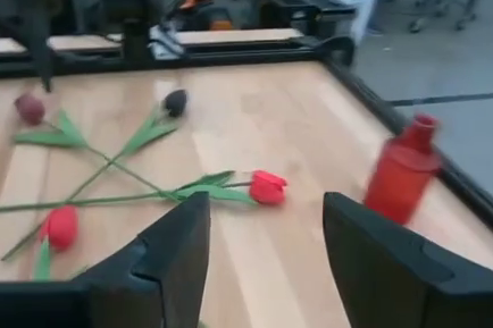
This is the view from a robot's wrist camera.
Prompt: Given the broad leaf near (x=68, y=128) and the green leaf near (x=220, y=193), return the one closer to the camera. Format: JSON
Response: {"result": "green leaf"}

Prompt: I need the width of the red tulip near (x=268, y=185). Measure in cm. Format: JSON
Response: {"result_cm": 3.8}

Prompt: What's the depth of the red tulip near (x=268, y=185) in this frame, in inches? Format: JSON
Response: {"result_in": 16.5}

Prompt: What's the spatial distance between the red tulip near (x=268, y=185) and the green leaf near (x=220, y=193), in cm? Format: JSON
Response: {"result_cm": 5.5}

